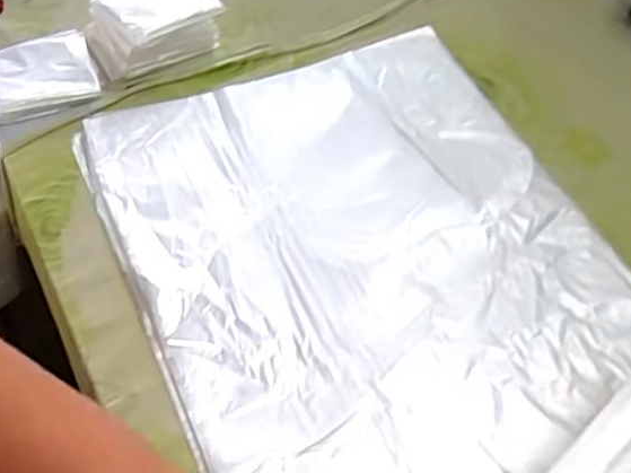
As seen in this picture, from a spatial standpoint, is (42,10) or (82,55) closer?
(82,55)

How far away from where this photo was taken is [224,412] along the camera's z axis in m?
0.406

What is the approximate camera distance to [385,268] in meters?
0.480

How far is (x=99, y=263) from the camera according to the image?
44.8cm

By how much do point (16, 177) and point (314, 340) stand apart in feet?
0.770

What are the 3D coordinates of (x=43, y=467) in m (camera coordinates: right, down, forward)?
(-0.106, 0.091, 0.270)

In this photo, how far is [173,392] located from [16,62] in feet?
0.925

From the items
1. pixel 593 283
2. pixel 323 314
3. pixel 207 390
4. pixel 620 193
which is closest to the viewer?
pixel 207 390

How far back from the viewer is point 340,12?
0.611m

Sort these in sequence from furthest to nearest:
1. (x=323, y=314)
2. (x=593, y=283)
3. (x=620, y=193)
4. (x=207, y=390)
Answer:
(x=620, y=193) > (x=593, y=283) > (x=323, y=314) > (x=207, y=390)

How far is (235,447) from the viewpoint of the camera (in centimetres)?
39.6

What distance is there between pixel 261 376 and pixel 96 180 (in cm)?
17.6

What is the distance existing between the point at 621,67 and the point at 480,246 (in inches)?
9.76

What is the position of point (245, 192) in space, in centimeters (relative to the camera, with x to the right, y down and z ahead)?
(-5.0, -3.0, 49.1)

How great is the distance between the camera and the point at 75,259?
0.447m

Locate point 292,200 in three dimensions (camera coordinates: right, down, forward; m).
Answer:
(-0.017, -0.025, 0.493)

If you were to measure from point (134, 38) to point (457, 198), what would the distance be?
25.8cm

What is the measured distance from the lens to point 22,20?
55.4cm

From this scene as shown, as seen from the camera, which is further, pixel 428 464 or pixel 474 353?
pixel 474 353

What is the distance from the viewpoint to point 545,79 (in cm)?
61.3

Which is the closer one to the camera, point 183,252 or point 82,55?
point 183,252

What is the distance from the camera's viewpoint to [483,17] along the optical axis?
0.639m

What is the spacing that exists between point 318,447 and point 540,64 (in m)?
0.381
